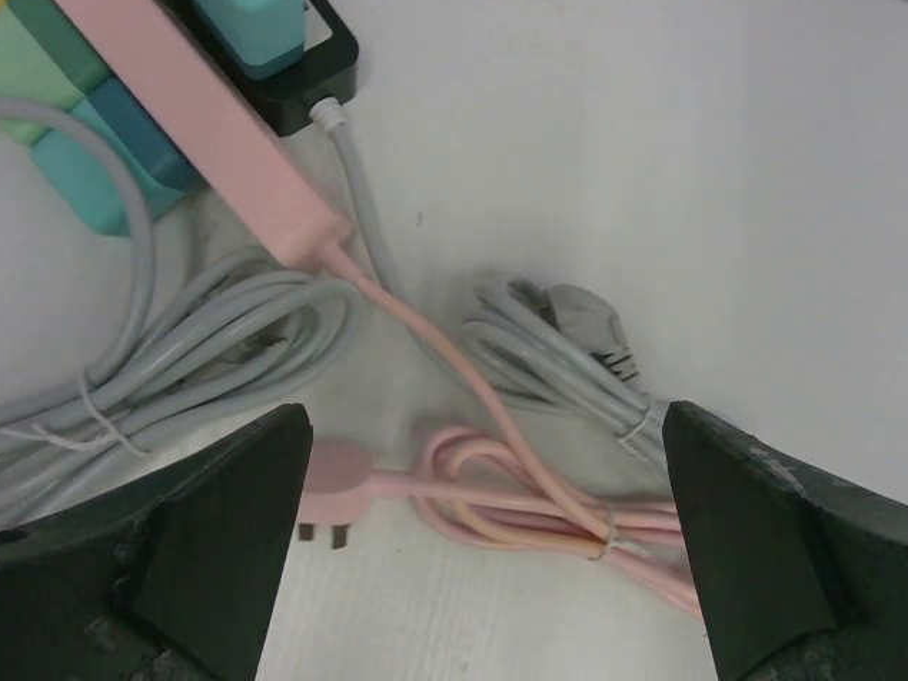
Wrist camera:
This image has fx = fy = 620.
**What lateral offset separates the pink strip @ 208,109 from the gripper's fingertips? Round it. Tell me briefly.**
4 in left, more or less.

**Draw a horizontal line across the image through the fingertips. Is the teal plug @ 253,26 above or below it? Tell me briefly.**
The teal plug @ 253,26 appears above the fingertips in the image.

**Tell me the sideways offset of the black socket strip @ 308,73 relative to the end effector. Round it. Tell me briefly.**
Probably 3 in left.

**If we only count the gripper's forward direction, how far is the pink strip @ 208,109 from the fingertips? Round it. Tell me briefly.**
Roughly 5 in.

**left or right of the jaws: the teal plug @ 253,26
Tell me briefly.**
I'm going with left.

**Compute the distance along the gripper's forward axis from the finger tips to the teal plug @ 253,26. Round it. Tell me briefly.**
Still 6 in.

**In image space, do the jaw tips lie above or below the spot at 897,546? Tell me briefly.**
In the photo, the jaw tips are above the spot at 897,546.

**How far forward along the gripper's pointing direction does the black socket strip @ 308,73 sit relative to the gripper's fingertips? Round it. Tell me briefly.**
About 6 in, forward only.

